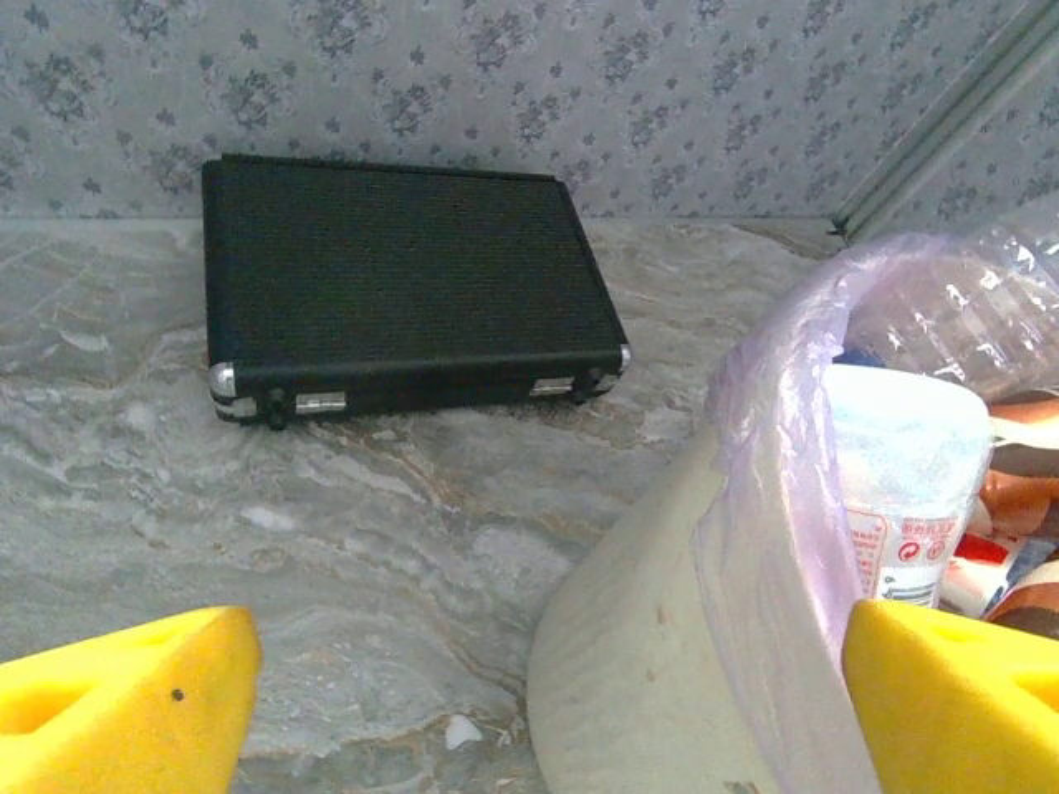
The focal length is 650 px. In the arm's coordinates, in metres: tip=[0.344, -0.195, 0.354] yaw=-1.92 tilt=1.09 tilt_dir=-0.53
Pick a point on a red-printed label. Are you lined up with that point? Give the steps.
Red-printed label: pixel (902, 482)
Going straight down, the gripper lands at: (353, 792)
Gap right in the image ≈ 0.110 m
Gap up in the image ≈ 0.056 m
Image right, in the arm's axes = (cos(yaw), sin(yaw)) = (cos(-1.92), sin(-1.92)) = (-0.342, -0.940)
Image up, in the arm's axes = (-sin(yaw), cos(yaw)) = (0.940, -0.342)
Move = gap right × image right + gap up × image up = 0.110 × (-0.342, -0.940) + 0.056 × (0.940, -0.342) = (0.015, -0.123) m
Goal = tip + move = (0.344, -0.195) + (0.015, -0.123) = (0.359, -0.318) m
Length of the move = √(0.015² + (-0.123)²) = 0.124 m
Lined up (within 0.02 m)? 0.124 ≥ 0.02, so no
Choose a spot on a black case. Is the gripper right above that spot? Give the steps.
Black case: pixel (397, 290)
Going straight down, the gripper lands at: (353, 792)
Gap right in the image ≈ -0.023 m, ignoring height (the point only appears right of the landing spot because of the viewpoint)
Gap up in the image ≈ 0.303 m
Image right, in the arm's axes = (cos(yaw), sin(yaw)) = (cos(-1.92), sin(-1.92)) = (-0.342, -0.940)
Image up, in the arm's axes = (-sin(yaw), cos(yaw)) = (0.940, -0.342)
Move = gap right × image right + gap up × image up = -0.023 × (-0.342, -0.940) + 0.303 × (0.940, -0.342) = (0.293, -0.082) m
Goal = tip + move = (0.344, -0.195) + (0.293, -0.082) = (0.637, -0.277) m
Length of the move = √(0.293² + (-0.082)²) = 0.304 m
Lined up (within 0.02 m)? 0.304 ≥ 0.02, so no
